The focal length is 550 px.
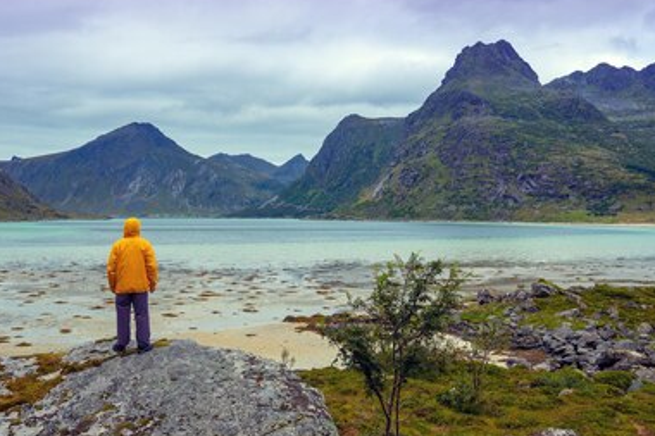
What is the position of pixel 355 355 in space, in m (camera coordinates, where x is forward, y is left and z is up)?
(15.15, -0.78, -3.75)

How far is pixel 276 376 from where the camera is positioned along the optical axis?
51.4 feet

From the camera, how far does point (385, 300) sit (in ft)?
48.6

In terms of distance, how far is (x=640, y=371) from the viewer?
1108 inches

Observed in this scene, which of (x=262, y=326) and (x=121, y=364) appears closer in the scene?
(x=121, y=364)

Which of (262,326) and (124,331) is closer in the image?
(124,331)

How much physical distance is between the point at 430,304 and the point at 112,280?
9.15 metres

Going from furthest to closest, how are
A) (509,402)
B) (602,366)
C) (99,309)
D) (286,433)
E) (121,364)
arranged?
(99,309)
(602,366)
(509,402)
(121,364)
(286,433)

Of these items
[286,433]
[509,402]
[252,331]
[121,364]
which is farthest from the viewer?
[252,331]

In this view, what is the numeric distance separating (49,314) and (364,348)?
42075 millimetres

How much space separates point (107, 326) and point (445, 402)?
2952cm

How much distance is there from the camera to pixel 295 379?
15901 millimetres

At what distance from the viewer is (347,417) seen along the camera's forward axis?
20343 millimetres

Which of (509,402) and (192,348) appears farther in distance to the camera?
(509,402)

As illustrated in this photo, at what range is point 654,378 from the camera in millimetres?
27077

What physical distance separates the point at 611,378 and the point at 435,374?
15969 mm

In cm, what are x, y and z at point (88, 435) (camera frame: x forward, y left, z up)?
(1322, 556, -507)

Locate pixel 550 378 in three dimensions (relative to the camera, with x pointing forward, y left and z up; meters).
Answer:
(26.91, -10.87, -7.80)

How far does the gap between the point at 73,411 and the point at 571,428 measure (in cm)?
1586

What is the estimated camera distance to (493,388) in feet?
85.5

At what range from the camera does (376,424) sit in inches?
757

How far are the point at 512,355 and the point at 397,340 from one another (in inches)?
895

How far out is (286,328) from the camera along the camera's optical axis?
43.2m
